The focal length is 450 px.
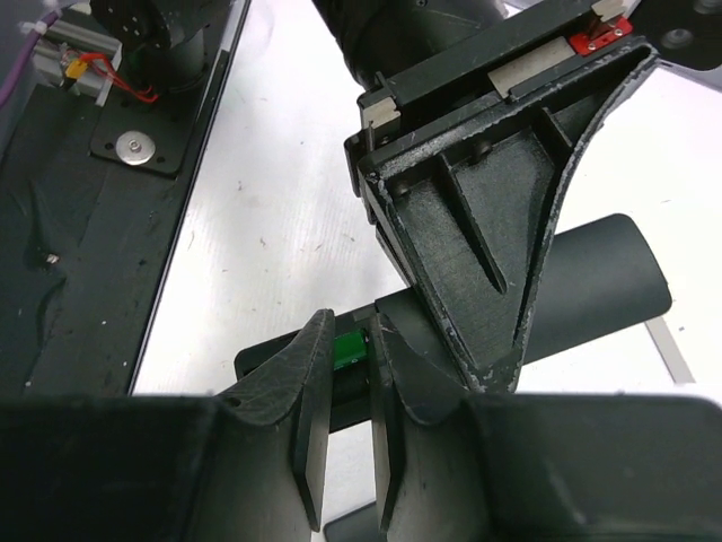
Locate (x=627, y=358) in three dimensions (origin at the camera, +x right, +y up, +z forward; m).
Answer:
(0.279, -0.092, 0.456)

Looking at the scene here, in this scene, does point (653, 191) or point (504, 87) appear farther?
point (653, 191)

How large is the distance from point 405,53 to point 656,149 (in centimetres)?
52.6

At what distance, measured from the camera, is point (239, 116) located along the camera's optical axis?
1.314 ft

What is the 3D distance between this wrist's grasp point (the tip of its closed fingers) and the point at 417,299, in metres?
0.03

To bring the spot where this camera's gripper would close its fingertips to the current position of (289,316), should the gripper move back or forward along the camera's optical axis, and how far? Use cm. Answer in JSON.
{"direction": "forward", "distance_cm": 22.1}

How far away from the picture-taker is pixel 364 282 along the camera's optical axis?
1.298 ft

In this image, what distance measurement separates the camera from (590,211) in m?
0.49

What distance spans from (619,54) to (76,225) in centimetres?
36.3

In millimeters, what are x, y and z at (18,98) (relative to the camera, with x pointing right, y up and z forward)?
(-270, 135, 348)

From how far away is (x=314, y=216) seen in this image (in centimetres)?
39.8

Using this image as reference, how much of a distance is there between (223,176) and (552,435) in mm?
386

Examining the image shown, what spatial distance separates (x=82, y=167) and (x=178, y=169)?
0.237 feet

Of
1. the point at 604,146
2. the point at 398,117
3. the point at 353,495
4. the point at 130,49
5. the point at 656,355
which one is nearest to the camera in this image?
the point at 398,117

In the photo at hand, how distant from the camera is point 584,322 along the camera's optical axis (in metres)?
0.15

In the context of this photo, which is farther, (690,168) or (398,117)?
(690,168)

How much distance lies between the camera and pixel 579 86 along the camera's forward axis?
0.14 m

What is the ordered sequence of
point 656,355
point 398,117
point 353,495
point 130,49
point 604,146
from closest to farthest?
point 398,117, point 130,49, point 353,495, point 656,355, point 604,146

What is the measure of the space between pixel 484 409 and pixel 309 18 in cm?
49.2

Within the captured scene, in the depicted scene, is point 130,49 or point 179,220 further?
point 179,220

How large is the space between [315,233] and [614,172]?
14.31 inches

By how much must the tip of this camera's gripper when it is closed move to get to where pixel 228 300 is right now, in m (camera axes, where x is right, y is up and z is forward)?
(-0.103, -0.007, 0.211)

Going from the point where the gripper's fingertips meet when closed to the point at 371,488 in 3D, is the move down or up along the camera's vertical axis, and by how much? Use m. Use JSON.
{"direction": "down", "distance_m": 0.157}

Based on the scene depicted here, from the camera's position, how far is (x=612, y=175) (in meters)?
0.51

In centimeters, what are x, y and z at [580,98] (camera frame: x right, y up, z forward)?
(7.4, 5.7, 14.8)

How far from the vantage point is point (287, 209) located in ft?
1.29

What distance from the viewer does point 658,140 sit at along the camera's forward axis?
544 mm
